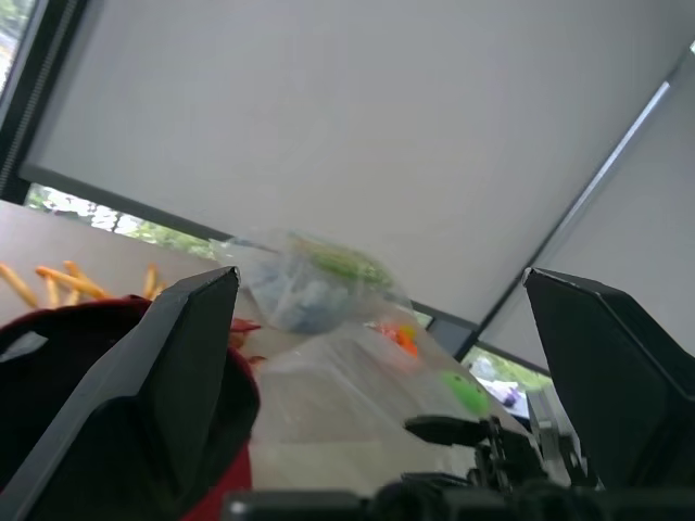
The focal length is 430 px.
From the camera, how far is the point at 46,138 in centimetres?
70.2

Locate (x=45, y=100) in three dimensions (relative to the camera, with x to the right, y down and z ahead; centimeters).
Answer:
(-48.7, -26.2, 68.1)

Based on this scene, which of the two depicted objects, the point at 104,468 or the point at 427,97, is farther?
the point at 427,97

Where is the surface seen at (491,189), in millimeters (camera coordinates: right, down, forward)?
(332, -169, 989)

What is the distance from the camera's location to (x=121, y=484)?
6.6 centimetres

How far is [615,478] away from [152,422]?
77mm

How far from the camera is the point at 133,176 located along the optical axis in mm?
766

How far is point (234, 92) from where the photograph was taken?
0.76 metres

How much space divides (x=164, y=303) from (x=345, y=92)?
809mm

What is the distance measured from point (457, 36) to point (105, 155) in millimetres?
693

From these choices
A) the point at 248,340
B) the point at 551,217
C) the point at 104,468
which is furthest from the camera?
the point at 551,217

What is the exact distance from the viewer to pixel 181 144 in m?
0.77

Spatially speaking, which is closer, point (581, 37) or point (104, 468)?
point (104, 468)

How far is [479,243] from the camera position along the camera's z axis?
103.7 centimetres

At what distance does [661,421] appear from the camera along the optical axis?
6.3 cm

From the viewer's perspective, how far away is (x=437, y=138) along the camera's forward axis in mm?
909

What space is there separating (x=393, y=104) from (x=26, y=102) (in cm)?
63.2

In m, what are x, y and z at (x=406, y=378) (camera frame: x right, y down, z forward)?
(0.086, 0.169, 0.625)

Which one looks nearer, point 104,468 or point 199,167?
point 104,468

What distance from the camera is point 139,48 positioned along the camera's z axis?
67.5cm

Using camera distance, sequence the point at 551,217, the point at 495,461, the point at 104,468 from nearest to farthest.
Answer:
the point at 104,468
the point at 495,461
the point at 551,217

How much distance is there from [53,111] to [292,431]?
2.115 feet

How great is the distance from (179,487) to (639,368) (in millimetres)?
79
